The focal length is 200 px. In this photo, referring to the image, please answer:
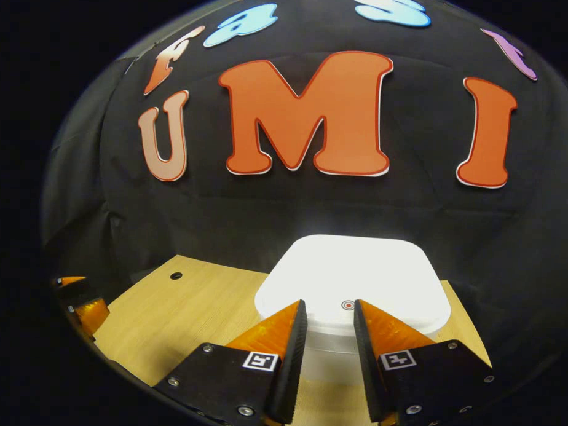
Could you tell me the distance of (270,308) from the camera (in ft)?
0.531

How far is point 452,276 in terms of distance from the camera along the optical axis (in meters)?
0.408

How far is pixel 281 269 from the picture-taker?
0.230 meters

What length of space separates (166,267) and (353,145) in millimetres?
820

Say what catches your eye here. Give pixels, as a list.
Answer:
- lid (356, 270)

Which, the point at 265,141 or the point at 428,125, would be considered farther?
the point at 265,141

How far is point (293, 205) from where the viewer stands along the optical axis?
1.411 ft

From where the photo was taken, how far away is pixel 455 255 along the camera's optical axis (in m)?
0.371

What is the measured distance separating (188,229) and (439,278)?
2.760ft

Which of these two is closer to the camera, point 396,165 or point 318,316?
point 318,316

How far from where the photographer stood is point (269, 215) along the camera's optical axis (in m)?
0.468

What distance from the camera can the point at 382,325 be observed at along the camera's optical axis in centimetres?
8.8

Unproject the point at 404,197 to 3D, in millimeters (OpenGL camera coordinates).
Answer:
(244, 38, -345)

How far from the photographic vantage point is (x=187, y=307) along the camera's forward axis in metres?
0.465

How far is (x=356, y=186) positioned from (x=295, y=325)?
0.325 metres

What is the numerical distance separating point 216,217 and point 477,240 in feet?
2.395

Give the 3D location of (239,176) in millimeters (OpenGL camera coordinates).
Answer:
(-104, 94, -433)

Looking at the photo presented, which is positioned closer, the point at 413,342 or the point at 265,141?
the point at 413,342
